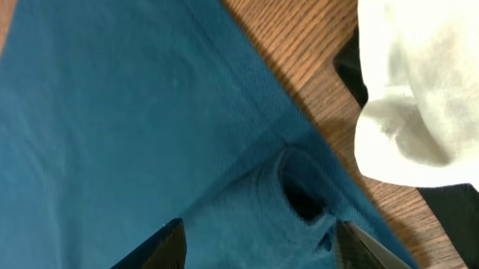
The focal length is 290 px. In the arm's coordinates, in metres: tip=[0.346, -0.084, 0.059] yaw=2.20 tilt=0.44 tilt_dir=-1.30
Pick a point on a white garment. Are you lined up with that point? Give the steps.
White garment: at (455, 127)
Where the gripper would land: (318, 159)
Offset right in the picture ≈ 0.053 m
Offset up in the picture ≈ 0.035 m
Picture right, in the arm's axes = (cos(yaw), sin(yaw)) = (cos(2.20), sin(2.20)) = (-0.589, 0.808)
Picture up, in the arm's axes = (-sin(yaw), cos(yaw)) = (-0.808, -0.589)
Move = offset right * picture right + offset up * picture up = 0.053 * (-0.589, 0.808) + 0.035 * (-0.808, -0.589) = (-0.059, 0.022) m
New position = tip + move = (0.346, -0.084) + (-0.059, 0.022) = (0.287, -0.062) m
Length of the move = sqrt((-0.059)^2 + 0.022^2) = 0.063 m
Lined up (within 0.02 m)? 0.063 >= 0.02, so no
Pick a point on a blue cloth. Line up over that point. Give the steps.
Blue cloth: at (142, 111)
Where the gripper would land: (318, 159)
Offset right in the picture ≈ -0.130 m
Offset up in the picture ≈ 0.014 m
Picture right, in the arm's axes = (cos(yaw), sin(yaw)) = (cos(2.20), sin(2.20)) = (-0.589, 0.808)
Picture up, in the arm's axes = (-sin(yaw), cos(yaw)) = (-0.808, -0.589)
Move = offset right * picture right + offset up * picture up = -0.130 * (-0.589, 0.808) + 0.014 * (-0.808, -0.589) = (0.065, -0.113) m
New position = tip + move = (0.346, -0.084) + (0.065, -0.113) = (0.411, -0.197) m
Length of the move = sqrt(0.065^2 + (-0.113)^2) = 0.130 m
Lined up before the move (within 0.02 m)? 0.130 >= 0.02, so no
